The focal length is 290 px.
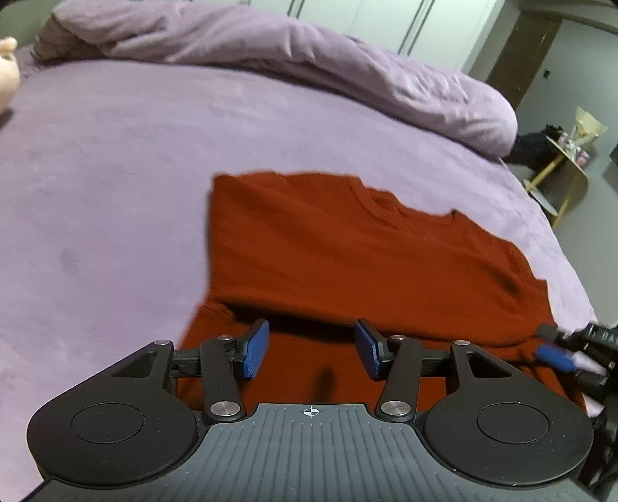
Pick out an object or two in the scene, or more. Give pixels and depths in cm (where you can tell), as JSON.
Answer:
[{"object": "small yellow-legged side table", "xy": [571, 162]}, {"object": "bunched purple duvet", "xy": [309, 65], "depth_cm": 60.7}, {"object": "pale plush toy", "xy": [7, 77]}, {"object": "rust-red knit sweater", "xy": [347, 254], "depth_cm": 25.7}]

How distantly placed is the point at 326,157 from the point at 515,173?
2121mm

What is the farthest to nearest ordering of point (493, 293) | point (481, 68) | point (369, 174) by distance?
point (481, 68)
point (369, 174)
point (493, 293)

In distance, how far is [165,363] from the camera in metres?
0.077

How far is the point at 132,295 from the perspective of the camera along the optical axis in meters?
0.186

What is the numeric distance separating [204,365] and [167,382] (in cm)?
1.4

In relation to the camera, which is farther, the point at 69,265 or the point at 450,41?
the point at 450,41

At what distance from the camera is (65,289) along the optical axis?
0.164m

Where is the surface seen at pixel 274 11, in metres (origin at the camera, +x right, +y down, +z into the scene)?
(-0.233, -1.585, 1.369)

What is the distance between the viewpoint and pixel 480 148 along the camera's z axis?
2.351 feet

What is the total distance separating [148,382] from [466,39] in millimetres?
2270

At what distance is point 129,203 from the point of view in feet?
0.788

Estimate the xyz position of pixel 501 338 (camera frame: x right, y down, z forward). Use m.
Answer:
(0.200, 0.087, 0.244)

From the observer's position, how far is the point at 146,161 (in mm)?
285

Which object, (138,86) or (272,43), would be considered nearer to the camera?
(138,86)

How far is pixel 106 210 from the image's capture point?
0.225 meters

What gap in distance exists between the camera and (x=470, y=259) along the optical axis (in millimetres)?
301

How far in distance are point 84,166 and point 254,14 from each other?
1.997 feet
